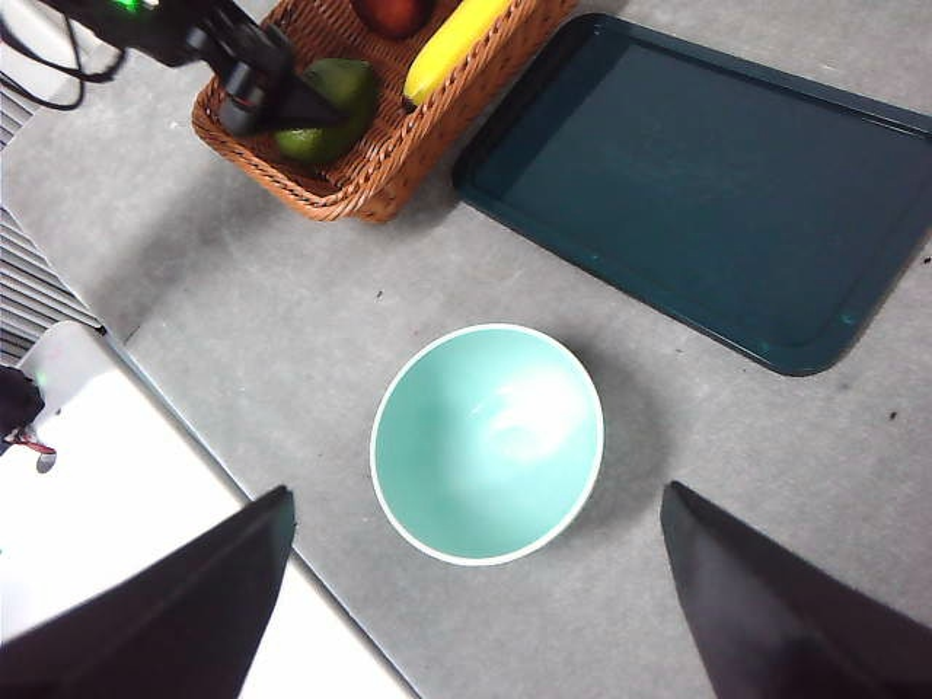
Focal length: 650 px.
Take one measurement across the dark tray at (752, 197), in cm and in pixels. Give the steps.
Actual span ≈ 26.6 cm
Edges: (527, 73), (900, 269)
Span in pixels = √((900 - 527)² + (269 - 73)²) = 421 px
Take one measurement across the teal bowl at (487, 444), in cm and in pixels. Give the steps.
Actual span ≈ 11.8 cm
Edges: (486, 325), (486, 564)
Span in pixels = 564 - 325 = 239 px
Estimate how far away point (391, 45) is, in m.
0.51
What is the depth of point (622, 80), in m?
0.43
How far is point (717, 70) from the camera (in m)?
0.41
